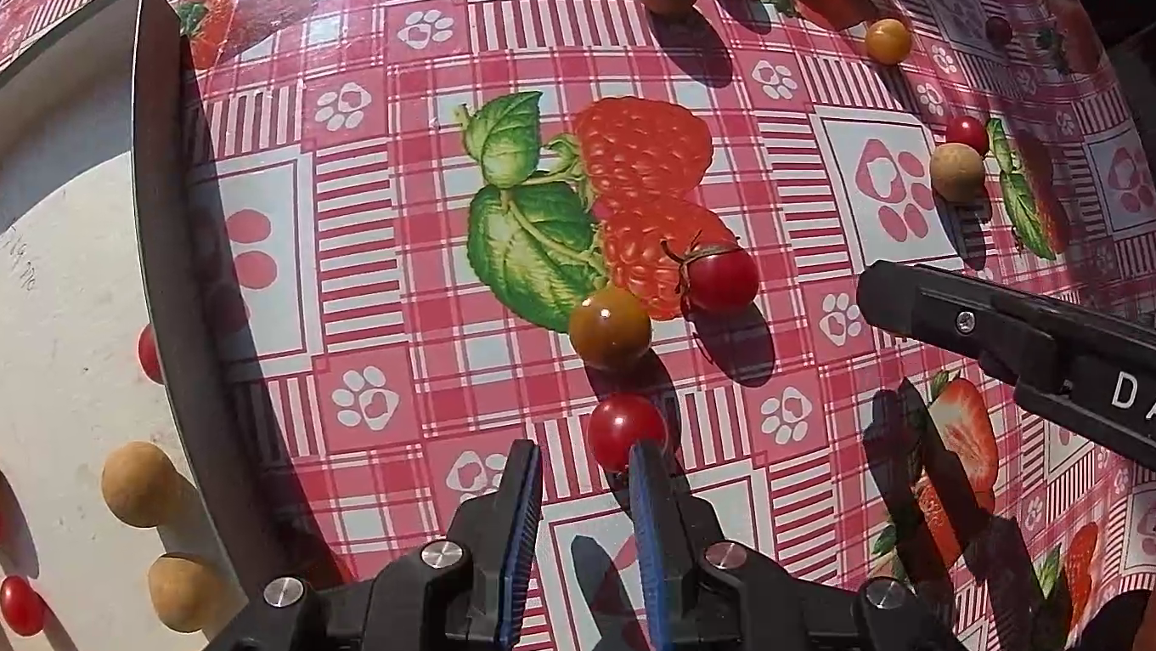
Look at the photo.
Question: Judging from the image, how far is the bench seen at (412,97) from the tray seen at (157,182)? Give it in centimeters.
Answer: ~9 cm

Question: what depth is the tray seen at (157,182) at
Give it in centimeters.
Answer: I'd say 11 cm.

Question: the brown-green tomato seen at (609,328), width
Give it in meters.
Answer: Around 0.02 m, I'd say.

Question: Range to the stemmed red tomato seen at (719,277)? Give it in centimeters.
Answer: Somewhere near 14 cm.

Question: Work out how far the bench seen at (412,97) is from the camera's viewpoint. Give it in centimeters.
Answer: I'd estimate 15 cm.

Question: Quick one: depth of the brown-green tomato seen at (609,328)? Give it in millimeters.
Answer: The depth is 138 mm.

